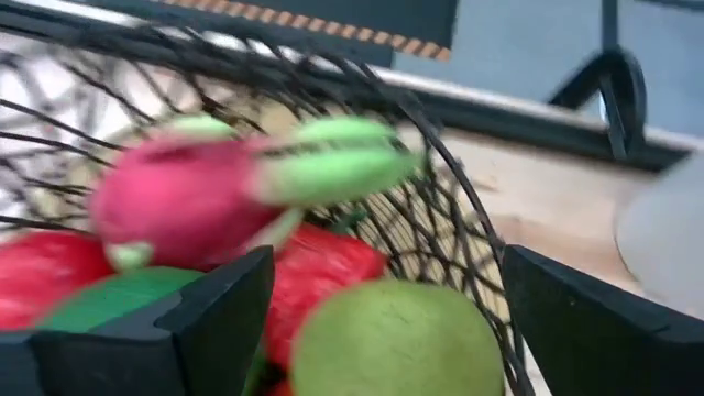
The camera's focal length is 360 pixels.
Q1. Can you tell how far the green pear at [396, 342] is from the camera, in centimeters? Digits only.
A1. 12.5

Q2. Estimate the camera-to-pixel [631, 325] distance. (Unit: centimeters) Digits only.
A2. 6.2

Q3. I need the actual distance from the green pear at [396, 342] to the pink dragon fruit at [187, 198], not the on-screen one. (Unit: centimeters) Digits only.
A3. 10.4

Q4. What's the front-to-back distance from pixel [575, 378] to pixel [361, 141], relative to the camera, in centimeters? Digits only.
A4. 7.5

